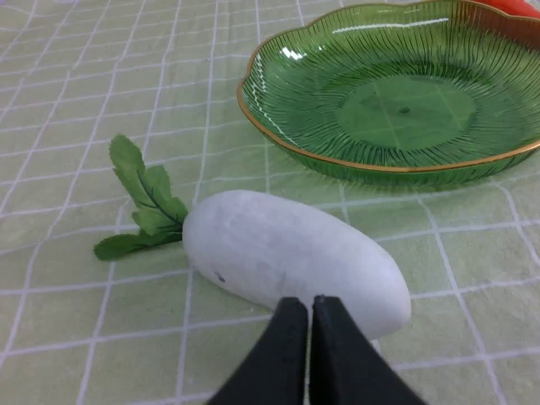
**Question:** Find the real distance, not the image one, between pixel (187, 324) and pixel (282, 304). I need it in cm. Reply in plain English.
**Answer:** Around 17.3 cm, point to point.

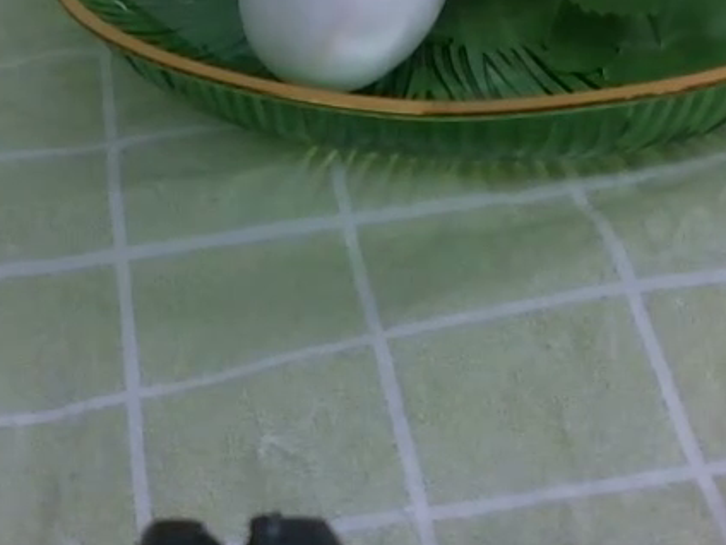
**Question:** Find the real distance, not the image one, between pixel (708, 371) and pixel (416, 139). I need it in cm. Reply in plain English.
**Answer:** Around 7.1 cm, point to point.

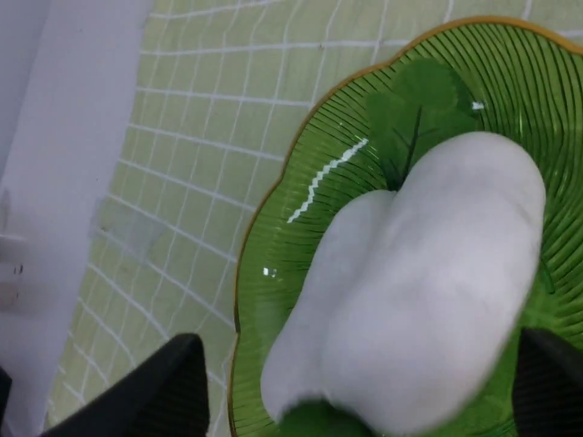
**Question:** Find the real distance, not the image one, between pixel (43, 307) and pixel (548, 278). I need it in cm. Reply in plain English.
**Answer:** Around 67.0 cm, point to point.

